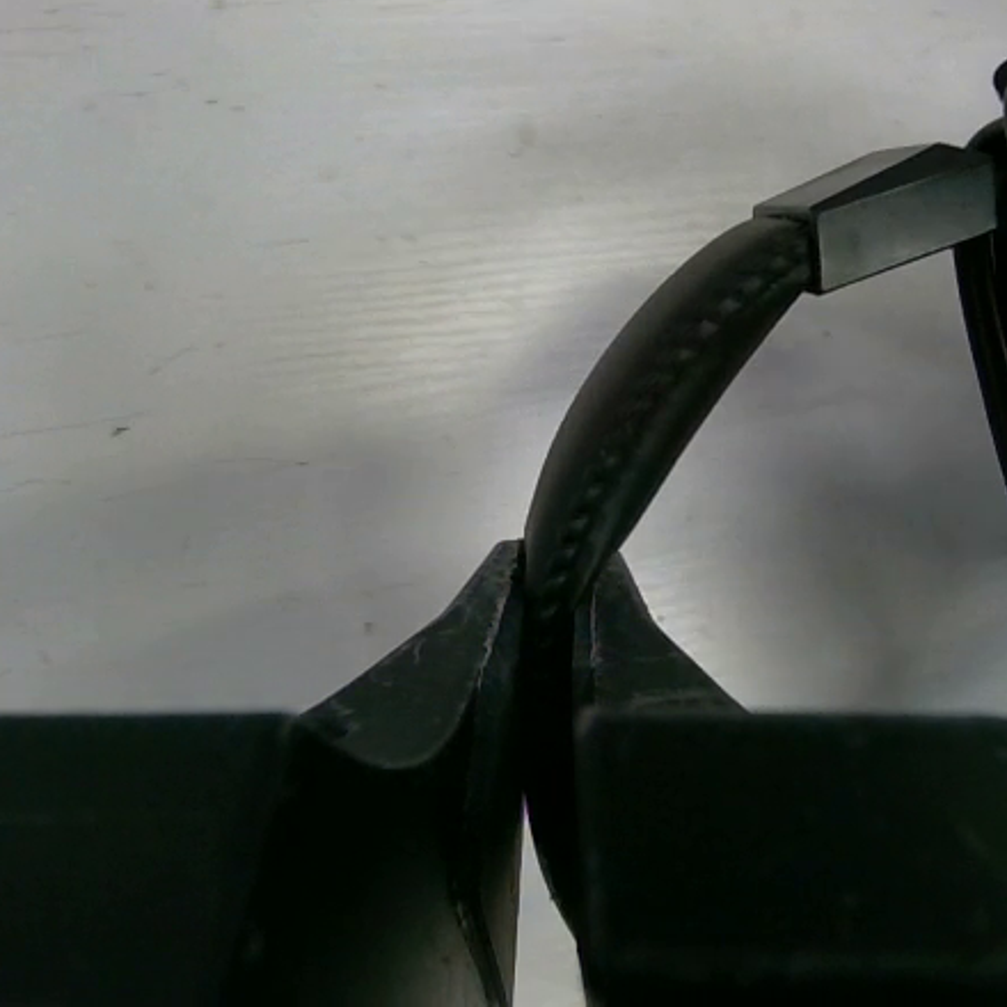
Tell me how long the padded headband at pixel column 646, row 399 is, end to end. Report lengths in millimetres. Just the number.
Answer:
55
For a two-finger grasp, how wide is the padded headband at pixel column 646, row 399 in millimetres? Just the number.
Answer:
16
